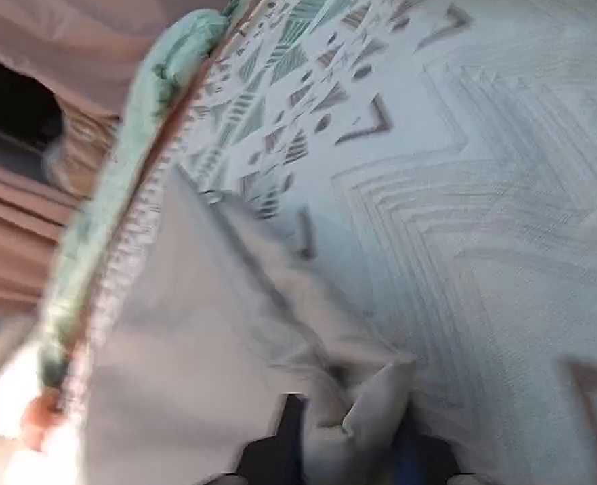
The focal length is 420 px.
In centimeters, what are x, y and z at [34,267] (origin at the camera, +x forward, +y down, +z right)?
(156.1, 6.5, -115.3)

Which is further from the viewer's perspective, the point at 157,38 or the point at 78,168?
the point at 78,168

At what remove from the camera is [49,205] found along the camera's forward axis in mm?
1463

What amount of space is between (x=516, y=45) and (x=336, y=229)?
12.8cm

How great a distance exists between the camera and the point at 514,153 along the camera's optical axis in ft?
0.452

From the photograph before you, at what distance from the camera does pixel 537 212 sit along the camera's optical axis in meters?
0.120

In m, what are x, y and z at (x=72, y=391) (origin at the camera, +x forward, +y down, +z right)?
(0.818, 0.320, -0.530)

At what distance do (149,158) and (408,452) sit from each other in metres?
1.000

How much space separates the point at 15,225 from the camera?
56.84 inches

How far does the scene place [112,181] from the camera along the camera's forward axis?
1.247 m

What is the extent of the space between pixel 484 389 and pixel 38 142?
212.5cm

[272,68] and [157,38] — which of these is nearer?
[272,68]

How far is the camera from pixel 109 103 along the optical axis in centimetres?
133.2

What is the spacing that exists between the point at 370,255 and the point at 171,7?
1481mm

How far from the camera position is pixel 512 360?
10.6cm

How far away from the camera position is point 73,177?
1489 millimetres

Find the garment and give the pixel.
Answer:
[205,321]

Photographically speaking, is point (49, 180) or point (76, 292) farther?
point (49, 180)
